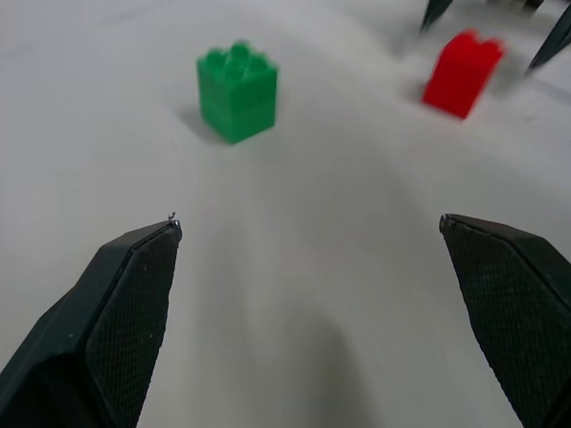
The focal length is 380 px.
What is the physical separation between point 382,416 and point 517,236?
0.074 meters

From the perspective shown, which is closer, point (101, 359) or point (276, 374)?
point (101, 359)

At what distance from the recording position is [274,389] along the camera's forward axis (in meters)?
0.125

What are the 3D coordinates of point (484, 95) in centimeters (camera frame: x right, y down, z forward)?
(13.6, -8.2, 25.9)

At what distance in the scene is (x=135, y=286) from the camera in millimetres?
71

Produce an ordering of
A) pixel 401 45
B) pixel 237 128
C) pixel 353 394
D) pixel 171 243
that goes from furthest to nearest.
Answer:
pixel 401 45 > pixel 237 128 > pixel 353 394 > pixel 171 243

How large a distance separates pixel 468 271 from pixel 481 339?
0.051 feet

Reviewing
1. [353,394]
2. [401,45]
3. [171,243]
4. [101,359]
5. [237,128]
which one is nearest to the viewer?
[101,359]

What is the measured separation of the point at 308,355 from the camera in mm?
135

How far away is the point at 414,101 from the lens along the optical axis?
24.7 cm

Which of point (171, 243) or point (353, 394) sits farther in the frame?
point (353, 394)

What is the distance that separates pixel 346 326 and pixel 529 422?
77 millimetres

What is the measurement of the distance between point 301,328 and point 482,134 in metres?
0.171

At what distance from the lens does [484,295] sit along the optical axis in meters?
0.083

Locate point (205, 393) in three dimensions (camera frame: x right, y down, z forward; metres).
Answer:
(-0.025, 0.057, 0.118)

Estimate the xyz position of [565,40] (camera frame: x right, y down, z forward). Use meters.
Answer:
(0.174, -0.108, 0.234)

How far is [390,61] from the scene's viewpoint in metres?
0.279

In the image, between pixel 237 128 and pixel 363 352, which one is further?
pixel 237 128

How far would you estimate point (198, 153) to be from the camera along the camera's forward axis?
0.205 metres

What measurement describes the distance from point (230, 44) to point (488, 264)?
0.840 ft

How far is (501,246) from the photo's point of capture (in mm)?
77

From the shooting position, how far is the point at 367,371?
0.130m

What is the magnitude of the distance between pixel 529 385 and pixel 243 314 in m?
0.095
